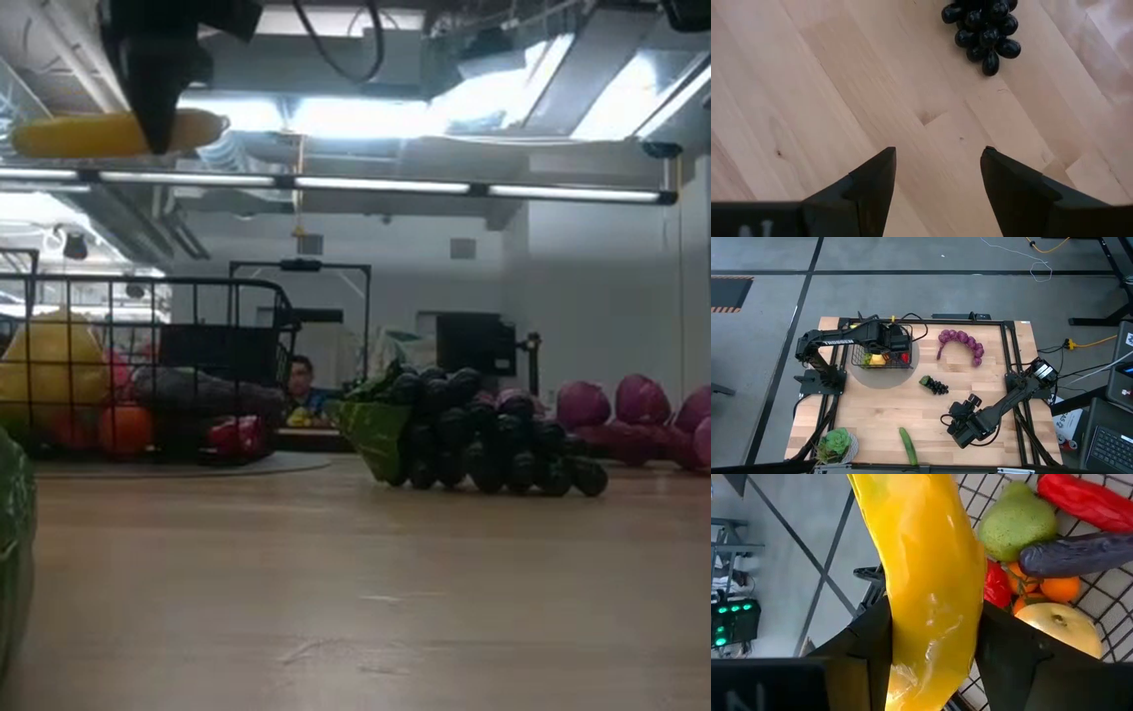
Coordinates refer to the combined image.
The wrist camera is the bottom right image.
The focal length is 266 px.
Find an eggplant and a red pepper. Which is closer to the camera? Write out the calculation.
Eggplant: at (1093, 553), depth ~ 21.6 cm
Red pepper: at (1093, 498), depth ~ 25.6 cm
Depths: 21.6 < 25.6
Closer: eggplant
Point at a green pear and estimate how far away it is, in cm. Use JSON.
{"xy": [1016, 523], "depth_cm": 25.4}
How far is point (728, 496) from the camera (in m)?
3.715
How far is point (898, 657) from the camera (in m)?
0.093
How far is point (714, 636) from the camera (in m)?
3.041
